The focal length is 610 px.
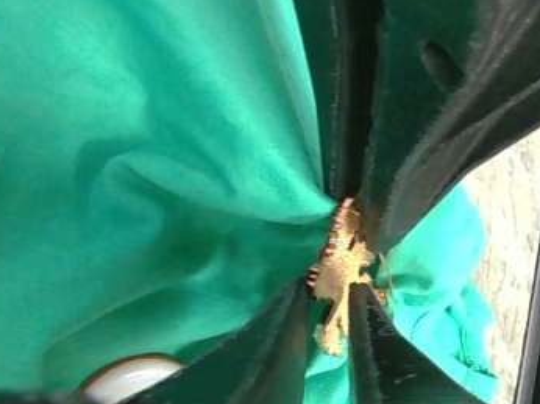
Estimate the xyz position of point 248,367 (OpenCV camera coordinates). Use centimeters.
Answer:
(-0.3, 2.4, 9.1)

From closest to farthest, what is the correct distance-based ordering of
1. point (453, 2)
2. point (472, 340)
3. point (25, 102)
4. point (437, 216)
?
1. point (453, 2)
2. point (25, 102)
3. point (437, 216)
4. point (472, 340)

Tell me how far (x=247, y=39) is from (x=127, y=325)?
8.1cm

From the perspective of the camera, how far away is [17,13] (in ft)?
0.504

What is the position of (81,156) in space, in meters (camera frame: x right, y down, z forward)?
(-0.047, -0.011, 0.162)

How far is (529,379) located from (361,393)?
26.8 cm

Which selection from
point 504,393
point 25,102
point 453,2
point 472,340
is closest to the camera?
point 453,2

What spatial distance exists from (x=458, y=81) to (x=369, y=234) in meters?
0.064

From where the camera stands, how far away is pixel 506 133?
0.136m

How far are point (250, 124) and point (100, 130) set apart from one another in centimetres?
4.0

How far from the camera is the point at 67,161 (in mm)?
160

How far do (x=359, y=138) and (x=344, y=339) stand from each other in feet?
0.179

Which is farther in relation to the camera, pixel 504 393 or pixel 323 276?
pixel 504 393

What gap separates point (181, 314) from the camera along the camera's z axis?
0.176m

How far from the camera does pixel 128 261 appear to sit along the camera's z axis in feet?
0.508

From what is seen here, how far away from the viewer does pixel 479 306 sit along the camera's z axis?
0.856 feet

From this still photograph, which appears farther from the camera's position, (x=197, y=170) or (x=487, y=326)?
(x=487, y=326)

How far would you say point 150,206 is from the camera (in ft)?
0.523

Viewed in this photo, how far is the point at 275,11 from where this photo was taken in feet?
0.563

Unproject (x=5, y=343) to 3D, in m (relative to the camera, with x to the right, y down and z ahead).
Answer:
(-0.057, 0.031, 0.139)

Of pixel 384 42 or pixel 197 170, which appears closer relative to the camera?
pixel 384 42

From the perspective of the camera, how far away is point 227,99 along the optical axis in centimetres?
15.0

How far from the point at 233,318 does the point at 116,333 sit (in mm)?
34
